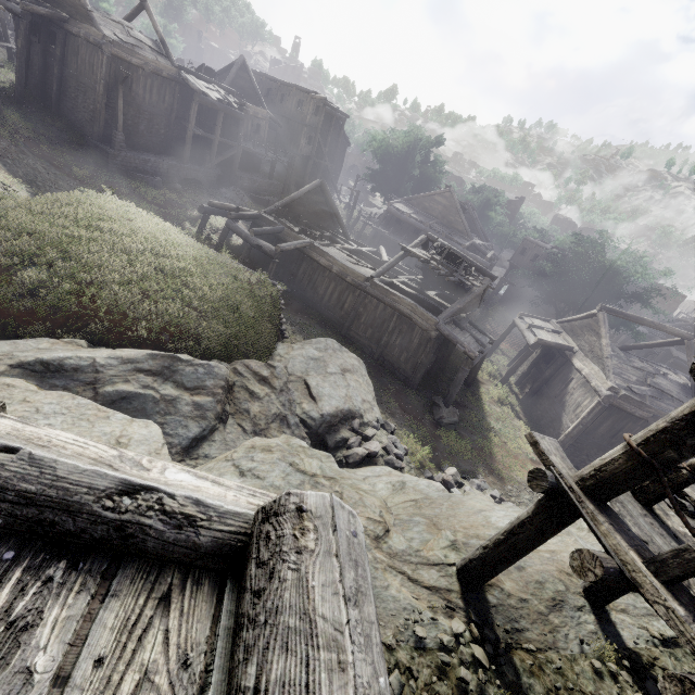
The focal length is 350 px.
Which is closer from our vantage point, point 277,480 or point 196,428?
point 277,480

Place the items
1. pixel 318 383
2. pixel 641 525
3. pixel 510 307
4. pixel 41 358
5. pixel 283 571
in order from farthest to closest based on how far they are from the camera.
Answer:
pixel 510 307 > pixel 318 383 > pixel 41 358 > pixel 641 525 > pixel 283 571

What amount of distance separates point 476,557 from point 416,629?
1.37 metres

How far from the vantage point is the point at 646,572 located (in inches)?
127

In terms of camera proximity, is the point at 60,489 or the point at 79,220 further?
the point at 79,220

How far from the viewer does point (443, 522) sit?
731 centimetres

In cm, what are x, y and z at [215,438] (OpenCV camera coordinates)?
(-334, 230, 880)

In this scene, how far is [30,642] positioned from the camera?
1041mm

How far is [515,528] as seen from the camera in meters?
4.77

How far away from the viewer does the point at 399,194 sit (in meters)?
46.9

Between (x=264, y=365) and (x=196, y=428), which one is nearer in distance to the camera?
(x=196, y=428)

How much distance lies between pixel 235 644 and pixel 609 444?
2257cm

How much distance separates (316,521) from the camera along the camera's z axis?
1.36 metres

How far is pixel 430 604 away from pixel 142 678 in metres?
5.10

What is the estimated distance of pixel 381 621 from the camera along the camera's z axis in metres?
4.62

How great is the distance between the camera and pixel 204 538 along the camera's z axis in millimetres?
1410

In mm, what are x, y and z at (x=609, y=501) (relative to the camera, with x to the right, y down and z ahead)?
(3069, 1798, 4066)

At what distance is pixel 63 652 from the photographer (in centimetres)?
106

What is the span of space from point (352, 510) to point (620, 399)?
2079 cm

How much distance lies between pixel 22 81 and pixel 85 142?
4919 mm

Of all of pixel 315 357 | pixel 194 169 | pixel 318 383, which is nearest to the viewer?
pixel 318 383

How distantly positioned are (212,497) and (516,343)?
3703 cm

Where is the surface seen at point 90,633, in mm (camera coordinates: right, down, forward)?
(-828, 922, 1120)
